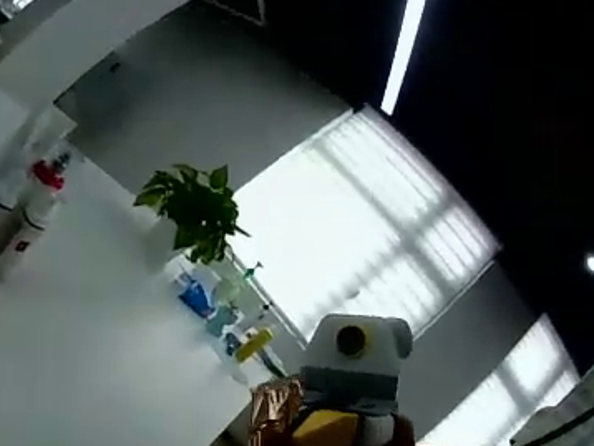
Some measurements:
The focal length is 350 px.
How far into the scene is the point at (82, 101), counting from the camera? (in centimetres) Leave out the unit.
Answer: 292.2
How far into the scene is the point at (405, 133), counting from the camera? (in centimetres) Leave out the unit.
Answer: 292.1
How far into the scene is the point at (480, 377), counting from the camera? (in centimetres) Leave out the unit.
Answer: 234.4
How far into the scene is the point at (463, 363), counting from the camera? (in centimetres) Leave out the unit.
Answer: 237.3
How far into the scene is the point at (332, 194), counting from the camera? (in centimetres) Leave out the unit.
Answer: 273.4
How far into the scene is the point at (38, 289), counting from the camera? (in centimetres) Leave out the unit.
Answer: 35.0
